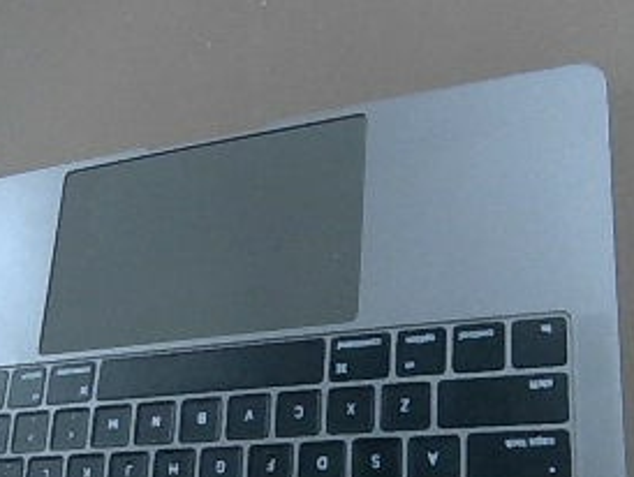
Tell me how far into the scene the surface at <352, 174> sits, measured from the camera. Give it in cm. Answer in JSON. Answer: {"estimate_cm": 40.2}
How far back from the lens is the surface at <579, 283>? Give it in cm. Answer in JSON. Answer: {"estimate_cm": 35.1}
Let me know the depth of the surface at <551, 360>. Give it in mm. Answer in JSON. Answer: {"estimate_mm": 342}
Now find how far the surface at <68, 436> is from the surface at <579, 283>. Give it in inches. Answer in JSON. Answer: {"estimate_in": 7.6}
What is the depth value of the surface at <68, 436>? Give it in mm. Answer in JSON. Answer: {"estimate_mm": 398}
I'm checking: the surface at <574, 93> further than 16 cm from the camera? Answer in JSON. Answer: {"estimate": true}
